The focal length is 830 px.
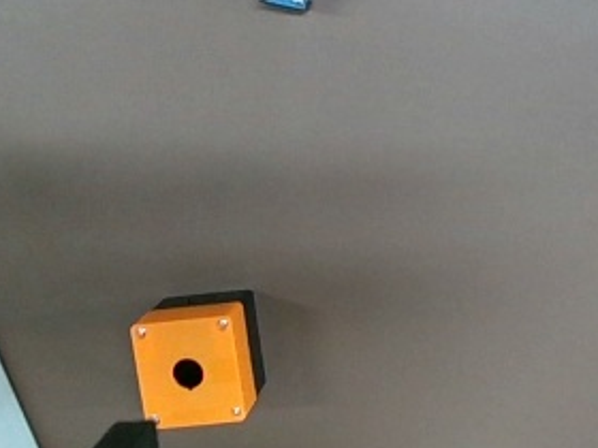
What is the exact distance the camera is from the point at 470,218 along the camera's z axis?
0.621 m

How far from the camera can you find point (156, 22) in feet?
2.082

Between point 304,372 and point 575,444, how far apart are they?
8.71 inches

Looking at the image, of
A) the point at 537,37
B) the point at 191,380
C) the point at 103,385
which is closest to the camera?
the point at 537,37

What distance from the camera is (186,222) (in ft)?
2.183

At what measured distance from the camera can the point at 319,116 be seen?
626 millimetres

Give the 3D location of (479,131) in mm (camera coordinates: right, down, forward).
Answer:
(134, -69, 604)

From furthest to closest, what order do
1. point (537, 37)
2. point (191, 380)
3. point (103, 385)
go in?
point (103, 385) → point (191, 380) → point (537, 37)

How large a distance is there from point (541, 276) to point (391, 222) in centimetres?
12.2

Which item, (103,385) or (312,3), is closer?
(312,3)

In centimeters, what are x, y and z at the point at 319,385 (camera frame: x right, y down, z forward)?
(1.8, 12.5, 67.5)

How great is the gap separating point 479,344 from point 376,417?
0.330 ft

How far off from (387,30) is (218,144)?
155 millimetres

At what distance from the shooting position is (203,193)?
658 mm

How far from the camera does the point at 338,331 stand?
662mm

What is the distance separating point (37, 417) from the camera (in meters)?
0.726

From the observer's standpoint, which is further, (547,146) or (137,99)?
(137,99)

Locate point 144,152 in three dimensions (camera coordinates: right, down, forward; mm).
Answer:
(-115, -56, 660)

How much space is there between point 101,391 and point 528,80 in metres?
0.416

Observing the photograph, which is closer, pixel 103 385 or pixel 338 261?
pixel 338 261

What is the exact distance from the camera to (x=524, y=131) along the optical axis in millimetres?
597

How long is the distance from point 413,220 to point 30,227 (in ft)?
0.972

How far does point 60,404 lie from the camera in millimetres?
719
